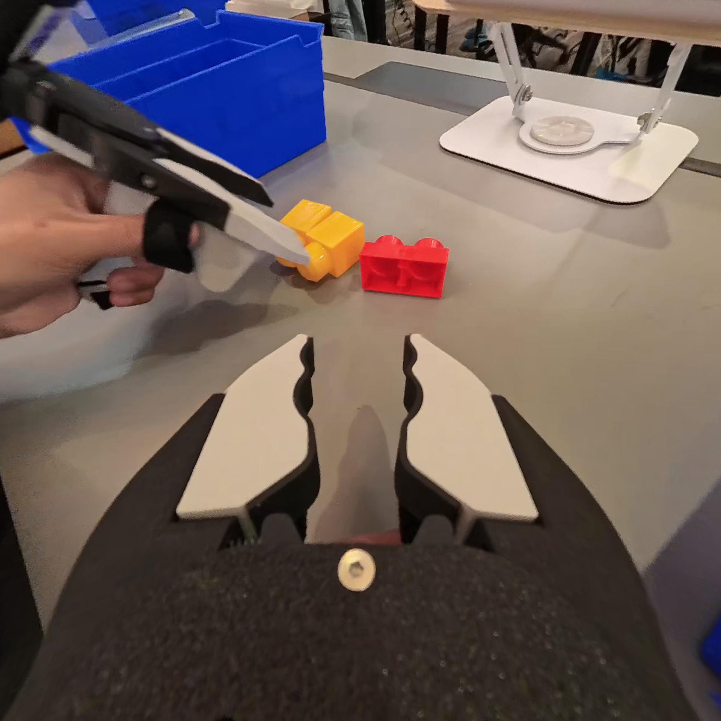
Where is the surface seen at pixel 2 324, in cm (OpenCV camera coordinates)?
(-20.7, -2.1, 17.5)

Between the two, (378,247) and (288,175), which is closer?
(378,247)

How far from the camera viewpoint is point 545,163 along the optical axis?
315 mm

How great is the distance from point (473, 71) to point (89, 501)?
70.1 cm

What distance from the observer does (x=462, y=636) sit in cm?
4.2

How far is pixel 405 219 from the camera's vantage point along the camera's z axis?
294 millimetres

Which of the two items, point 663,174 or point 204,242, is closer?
point 204,242

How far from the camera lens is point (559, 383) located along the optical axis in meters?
0.191

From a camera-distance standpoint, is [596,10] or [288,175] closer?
[596,10]

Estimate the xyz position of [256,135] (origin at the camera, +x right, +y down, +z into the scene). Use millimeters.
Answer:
(-113, -245, 329)

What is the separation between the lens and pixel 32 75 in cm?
13.7

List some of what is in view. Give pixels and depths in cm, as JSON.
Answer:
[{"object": "blue bin", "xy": [218, 93], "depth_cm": 28.0}]

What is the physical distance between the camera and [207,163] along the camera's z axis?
219mm

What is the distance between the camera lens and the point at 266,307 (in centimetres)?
25.0

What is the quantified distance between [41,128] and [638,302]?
0.359m

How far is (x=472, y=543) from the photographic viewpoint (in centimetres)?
6.5

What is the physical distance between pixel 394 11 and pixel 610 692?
3.904 meters

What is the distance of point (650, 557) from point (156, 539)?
7.91 inches
